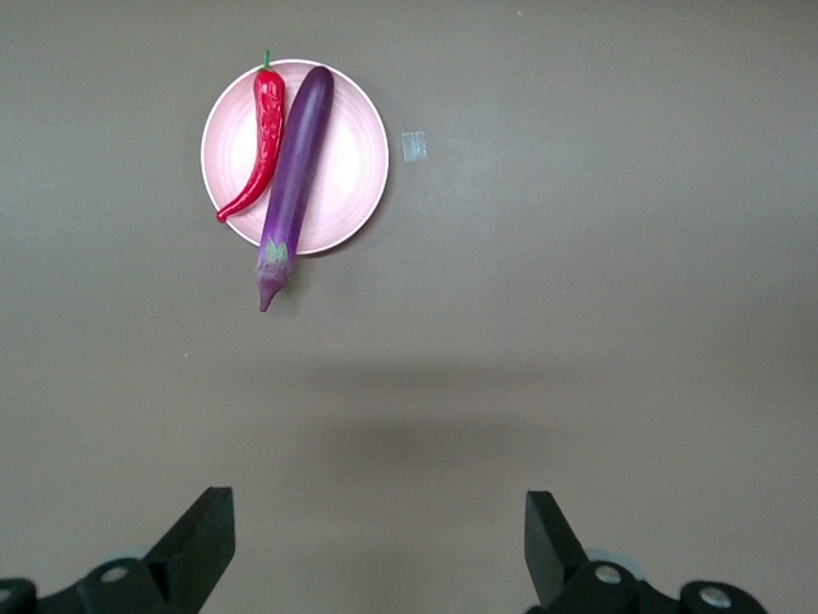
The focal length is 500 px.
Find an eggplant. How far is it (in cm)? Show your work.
Location: (304, 128)
Endpoints: (264, 311), (319, 67)
Apparent size = sqrt((319 - 264)^2 + (311 - 67)^2) = 250 px
Actual size: about 25.2 cm
Depth = focal length * actual size / apparent size = 500 * 25.2 / 250 = 50.4 cm
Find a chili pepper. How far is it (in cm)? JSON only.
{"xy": [269, 86], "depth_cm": 50.0}
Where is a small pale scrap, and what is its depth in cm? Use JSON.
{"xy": [413, 140], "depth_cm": 53.3}
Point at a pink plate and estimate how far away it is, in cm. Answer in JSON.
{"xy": [350, 179], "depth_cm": 53.4}
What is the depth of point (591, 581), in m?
0.10
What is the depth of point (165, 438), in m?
0.59
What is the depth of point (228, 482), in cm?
59.0
